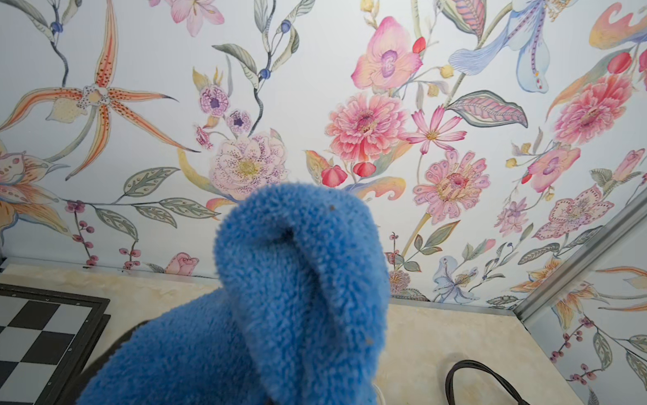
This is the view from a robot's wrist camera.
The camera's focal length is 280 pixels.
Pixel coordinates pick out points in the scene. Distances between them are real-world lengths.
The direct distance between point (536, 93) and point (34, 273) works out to 80.4 centimetres.
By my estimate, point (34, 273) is 39.0 centimetres from the camera.
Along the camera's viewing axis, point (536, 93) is 45.3 centimetres out.
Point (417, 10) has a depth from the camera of 35.2 centimetres.
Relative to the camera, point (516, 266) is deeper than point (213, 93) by 36.6 centimetres.
